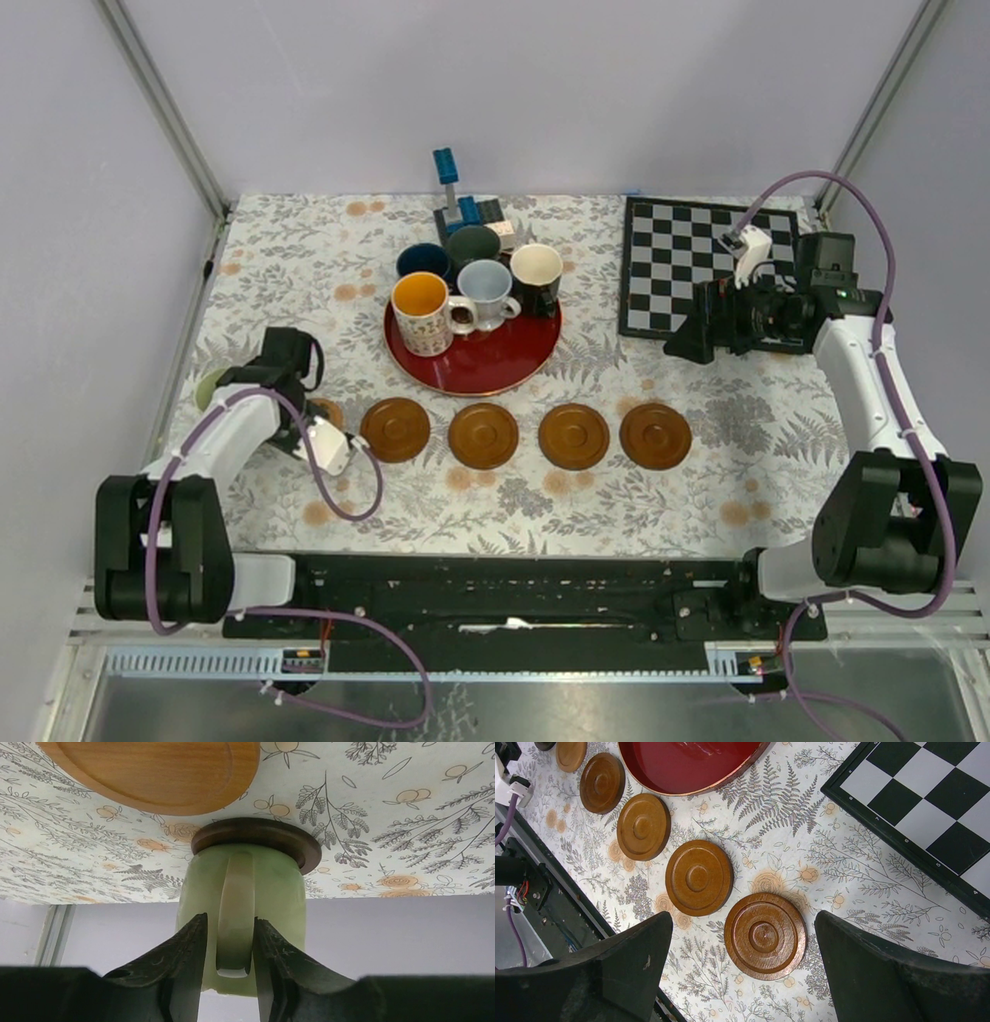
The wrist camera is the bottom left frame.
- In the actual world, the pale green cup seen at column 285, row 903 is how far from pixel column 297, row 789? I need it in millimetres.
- About 63 mm
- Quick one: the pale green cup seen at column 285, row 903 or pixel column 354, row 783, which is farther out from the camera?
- The pale green cup seen at column 285, row 903
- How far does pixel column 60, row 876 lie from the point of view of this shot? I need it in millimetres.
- About 320 mm
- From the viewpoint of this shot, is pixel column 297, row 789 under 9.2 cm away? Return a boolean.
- False
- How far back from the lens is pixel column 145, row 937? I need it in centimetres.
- About 45.3 cm
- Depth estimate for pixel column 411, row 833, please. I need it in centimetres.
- About 16.8 cm
